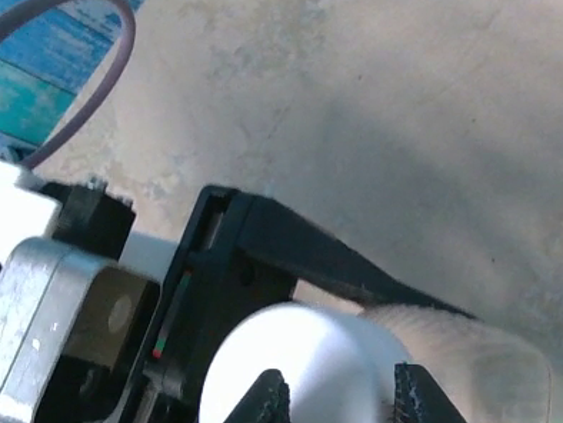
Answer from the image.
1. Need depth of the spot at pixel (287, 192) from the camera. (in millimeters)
395 mm.
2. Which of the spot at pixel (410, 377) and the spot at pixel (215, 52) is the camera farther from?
The spot at pixel (215, 52).
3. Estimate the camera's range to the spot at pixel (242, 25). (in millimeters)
486 mm.
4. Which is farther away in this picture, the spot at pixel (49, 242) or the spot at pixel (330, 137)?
The spot at pixel (330, 137).
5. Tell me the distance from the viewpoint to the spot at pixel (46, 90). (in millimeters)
679 mm.
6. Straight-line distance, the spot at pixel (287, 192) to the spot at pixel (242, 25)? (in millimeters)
177 mm.
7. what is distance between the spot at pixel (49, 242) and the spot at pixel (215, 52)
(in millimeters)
388 mm.
